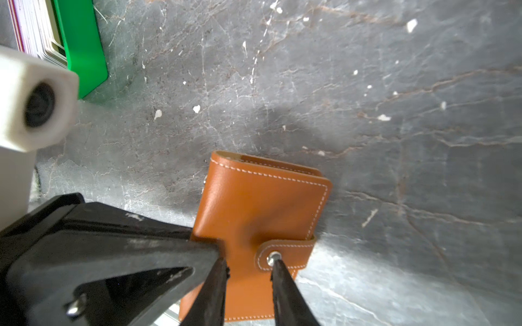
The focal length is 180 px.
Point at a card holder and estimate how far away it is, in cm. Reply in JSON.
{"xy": [263, 199], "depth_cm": 10.0}
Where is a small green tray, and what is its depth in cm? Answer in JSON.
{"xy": [75, 11], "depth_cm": 19.7}
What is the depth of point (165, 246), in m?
0.093
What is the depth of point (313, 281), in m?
0.138
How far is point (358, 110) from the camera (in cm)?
11.6
